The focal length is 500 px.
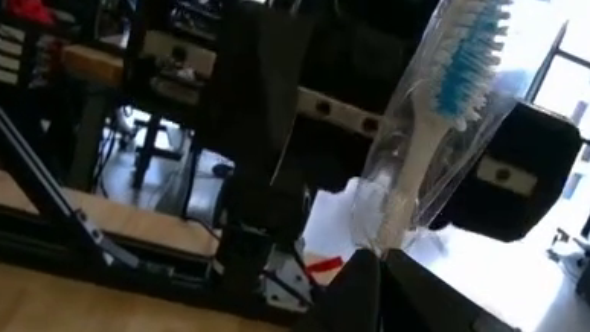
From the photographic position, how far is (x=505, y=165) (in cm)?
21.2

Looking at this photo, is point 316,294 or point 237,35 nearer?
point 237,35

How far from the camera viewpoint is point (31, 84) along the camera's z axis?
1525mm

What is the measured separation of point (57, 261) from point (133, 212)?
0.156 m

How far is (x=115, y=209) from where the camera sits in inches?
24.51

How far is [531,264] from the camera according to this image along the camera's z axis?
3.271 meters

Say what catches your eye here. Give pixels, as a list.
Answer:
- wrapped toothbrush [442,102]

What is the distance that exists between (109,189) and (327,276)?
2019 millimetres

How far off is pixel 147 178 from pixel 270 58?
99.31 inches

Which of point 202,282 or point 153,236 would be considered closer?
point 202,282

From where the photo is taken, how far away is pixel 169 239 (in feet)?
1.944

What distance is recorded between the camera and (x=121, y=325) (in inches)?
17.43

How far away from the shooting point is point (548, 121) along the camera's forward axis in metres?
0.206

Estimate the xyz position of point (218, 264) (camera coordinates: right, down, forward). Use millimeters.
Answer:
(-77, 101, 513)

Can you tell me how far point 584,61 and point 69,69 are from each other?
4373 millimetres

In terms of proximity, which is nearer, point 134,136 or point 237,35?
point 237,35

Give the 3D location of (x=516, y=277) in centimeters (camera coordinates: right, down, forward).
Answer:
(138.0, 69.9, 295.4)

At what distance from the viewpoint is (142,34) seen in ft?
0.723
